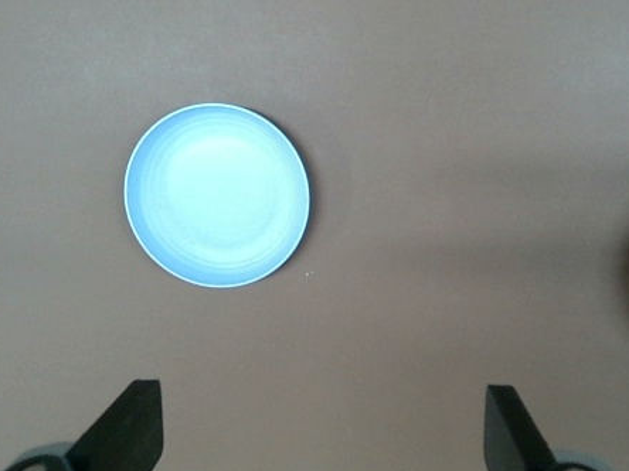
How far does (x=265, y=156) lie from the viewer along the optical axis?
586 millimetres

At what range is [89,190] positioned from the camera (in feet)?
2.031

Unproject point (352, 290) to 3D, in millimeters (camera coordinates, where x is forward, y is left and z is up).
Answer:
(617, -43, -61)

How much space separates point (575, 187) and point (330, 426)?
1.280 ft

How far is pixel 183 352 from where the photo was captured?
652mm

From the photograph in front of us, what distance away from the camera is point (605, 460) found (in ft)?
2.070

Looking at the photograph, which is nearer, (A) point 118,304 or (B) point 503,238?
(B) point 503,238

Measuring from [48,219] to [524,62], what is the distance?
54.3 cm

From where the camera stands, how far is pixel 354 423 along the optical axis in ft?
2.140

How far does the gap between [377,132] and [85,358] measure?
426 millimetres

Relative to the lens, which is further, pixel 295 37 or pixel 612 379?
pixel 612 379

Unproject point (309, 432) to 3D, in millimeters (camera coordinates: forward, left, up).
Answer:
(660, 4, -232)

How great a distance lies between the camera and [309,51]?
1.848 feet

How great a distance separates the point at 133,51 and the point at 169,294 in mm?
267

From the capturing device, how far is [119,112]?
596mm

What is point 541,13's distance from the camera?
20.96 inches

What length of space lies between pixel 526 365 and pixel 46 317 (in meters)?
0.553

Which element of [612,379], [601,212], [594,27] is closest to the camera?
[594,27]

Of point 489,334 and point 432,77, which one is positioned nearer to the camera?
point 432,77

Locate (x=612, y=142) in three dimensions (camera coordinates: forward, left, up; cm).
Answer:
(55.4, -31.7, 9.9)

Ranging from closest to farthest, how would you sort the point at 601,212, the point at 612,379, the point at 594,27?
the point at 594,27
the point at 601,212
the point at 612,379

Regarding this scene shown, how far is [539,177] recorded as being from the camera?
569mm

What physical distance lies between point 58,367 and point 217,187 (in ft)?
0.954
